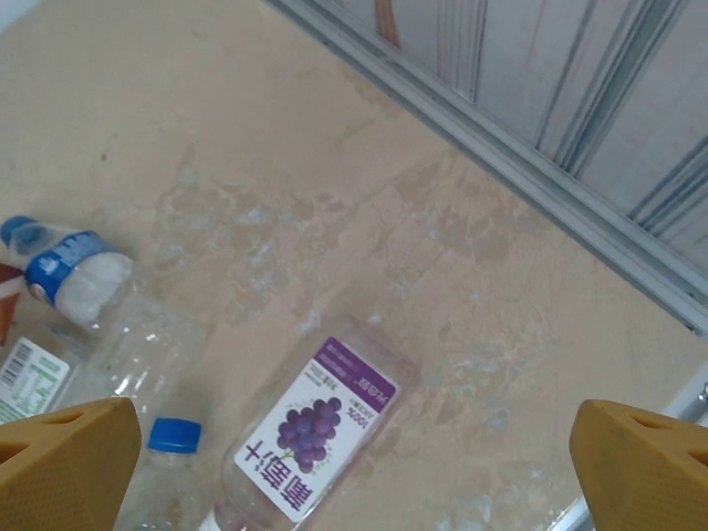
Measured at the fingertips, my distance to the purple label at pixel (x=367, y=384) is 0.166 metres.
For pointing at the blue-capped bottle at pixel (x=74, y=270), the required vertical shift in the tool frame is down.
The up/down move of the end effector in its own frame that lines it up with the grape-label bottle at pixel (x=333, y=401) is 0.116 metres down.
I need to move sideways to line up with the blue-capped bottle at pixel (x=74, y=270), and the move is 0.203 metres left.
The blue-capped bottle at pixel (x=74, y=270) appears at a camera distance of 0.312 metres.
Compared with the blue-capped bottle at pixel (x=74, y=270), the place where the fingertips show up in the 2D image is lower.
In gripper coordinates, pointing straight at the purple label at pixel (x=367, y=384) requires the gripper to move down.
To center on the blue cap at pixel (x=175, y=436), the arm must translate left.
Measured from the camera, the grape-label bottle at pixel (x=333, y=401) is 0.257 metres away.
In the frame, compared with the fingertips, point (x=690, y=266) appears higher.
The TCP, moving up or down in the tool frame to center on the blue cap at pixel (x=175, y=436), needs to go 0.145 metres down.
